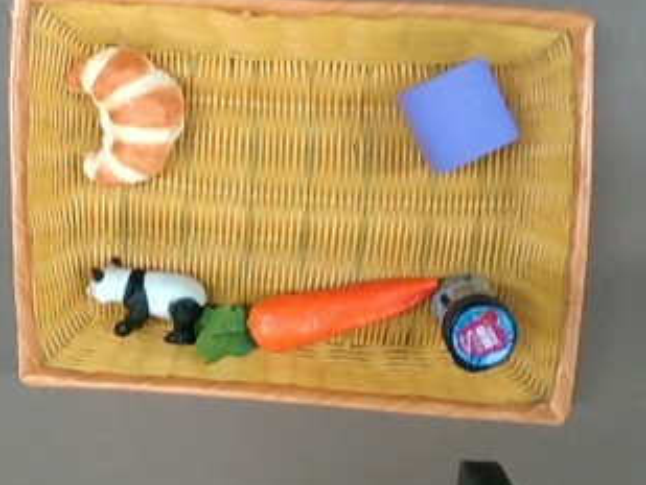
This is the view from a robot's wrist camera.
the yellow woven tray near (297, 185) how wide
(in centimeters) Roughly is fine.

Somewhere near 28 cm.

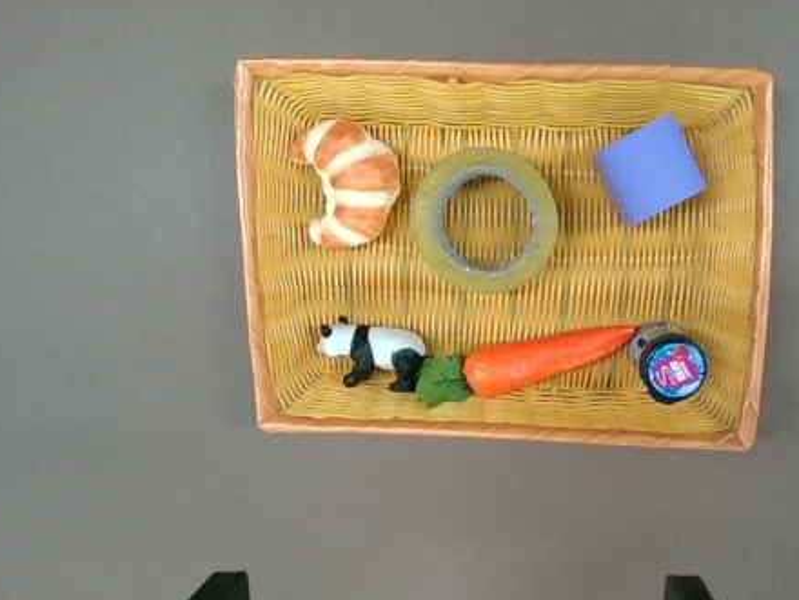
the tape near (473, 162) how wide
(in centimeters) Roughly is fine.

Somewhere near 11 cm.

